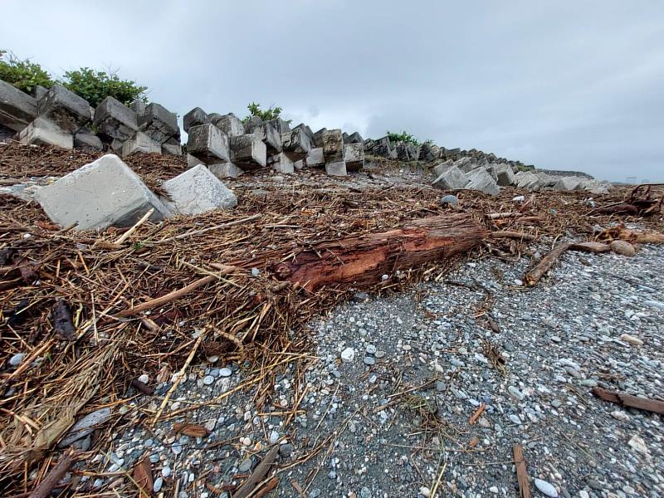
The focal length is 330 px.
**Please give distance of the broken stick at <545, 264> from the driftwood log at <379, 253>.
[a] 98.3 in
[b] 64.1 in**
[b] 64.1 in

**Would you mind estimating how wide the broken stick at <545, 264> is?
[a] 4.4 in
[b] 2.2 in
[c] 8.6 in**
[a] 4.4 in

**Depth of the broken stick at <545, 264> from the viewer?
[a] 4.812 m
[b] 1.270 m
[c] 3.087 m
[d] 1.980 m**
[c] 3.087 m

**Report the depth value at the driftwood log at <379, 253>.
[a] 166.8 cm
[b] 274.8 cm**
[b] 274.8 cm

